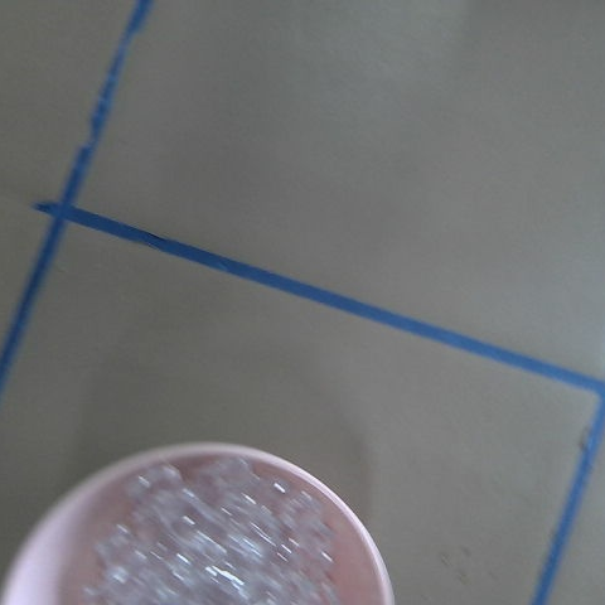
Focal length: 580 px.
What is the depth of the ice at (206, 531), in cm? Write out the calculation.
Physical size ~ 13.9 cm
Endpoints: (109, 531), (330, 531)
Apparent size = 330 - 109 = 221 px
Depth = focal length * physical size / apparent size = 580 * 13.9 / 221 = 36.5 cm
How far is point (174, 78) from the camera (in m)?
0.40
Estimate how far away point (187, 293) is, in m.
0.40
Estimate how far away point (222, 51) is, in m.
0.40
